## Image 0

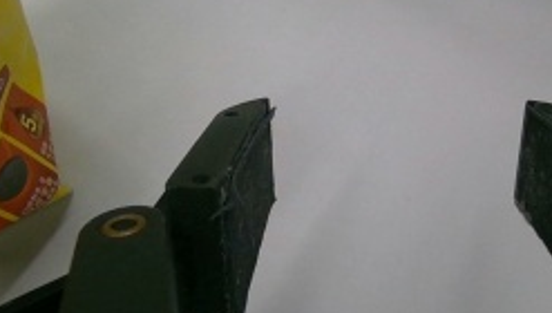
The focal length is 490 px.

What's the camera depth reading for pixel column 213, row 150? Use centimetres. 8.6 cm.
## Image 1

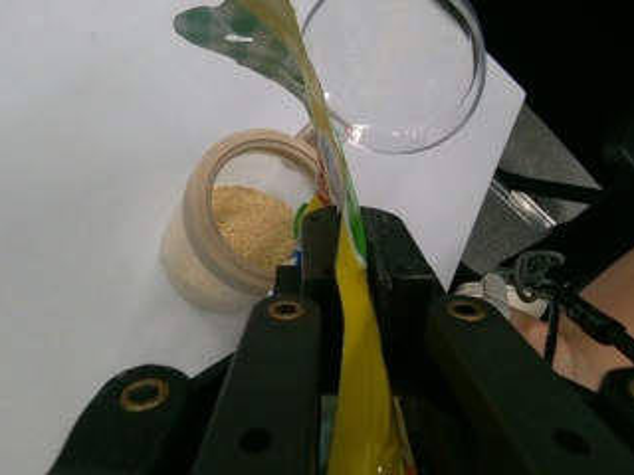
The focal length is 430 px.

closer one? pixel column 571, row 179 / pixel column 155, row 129 Pixel column 155, row 129.
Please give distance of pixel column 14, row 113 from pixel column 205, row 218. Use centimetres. 15.6 cm.
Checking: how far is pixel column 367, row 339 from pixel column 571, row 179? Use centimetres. 165.9 cm.
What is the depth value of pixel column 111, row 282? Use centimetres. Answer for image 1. 24.5 cm.
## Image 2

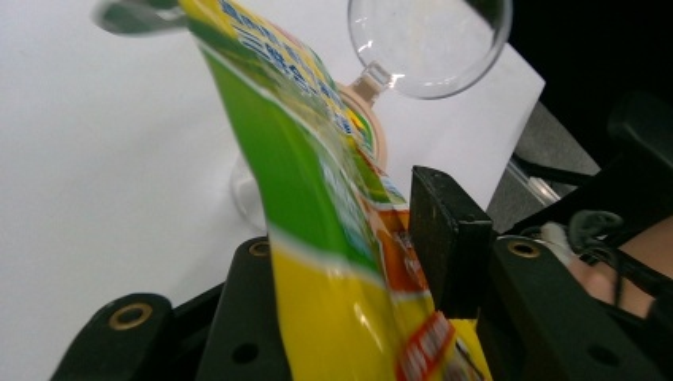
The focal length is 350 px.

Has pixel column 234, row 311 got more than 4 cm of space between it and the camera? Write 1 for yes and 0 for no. 1
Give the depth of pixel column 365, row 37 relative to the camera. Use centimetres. 18.4 cm.
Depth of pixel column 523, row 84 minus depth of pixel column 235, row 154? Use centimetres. 16.3 cm.
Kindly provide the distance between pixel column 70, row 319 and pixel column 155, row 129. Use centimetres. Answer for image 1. 13.0 cm.
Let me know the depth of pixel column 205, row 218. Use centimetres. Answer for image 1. 18.4 cm.
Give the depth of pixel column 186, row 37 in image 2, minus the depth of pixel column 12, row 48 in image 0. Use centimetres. 13.1 cm.
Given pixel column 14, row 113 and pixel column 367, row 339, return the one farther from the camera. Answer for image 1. Pixel column 14, row 113.
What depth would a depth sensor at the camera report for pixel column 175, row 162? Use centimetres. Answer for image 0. 18.7 cm.
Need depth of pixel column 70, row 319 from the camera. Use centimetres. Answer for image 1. 23.1 cm.
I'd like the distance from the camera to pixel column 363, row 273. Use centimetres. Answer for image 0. 17.8 cm.
